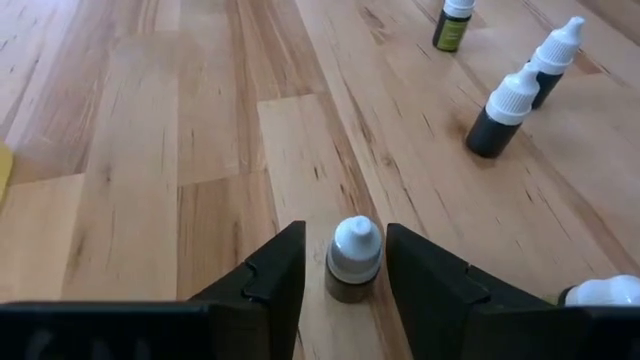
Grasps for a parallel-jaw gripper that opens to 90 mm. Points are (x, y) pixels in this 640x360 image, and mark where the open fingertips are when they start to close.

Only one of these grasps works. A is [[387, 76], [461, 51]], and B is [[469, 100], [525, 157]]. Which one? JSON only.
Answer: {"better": "B", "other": "misses"}

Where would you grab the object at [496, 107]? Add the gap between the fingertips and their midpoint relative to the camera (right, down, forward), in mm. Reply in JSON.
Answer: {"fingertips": [[453, 142], [533, 110]], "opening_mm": 51, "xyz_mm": [84, -28, 156]}

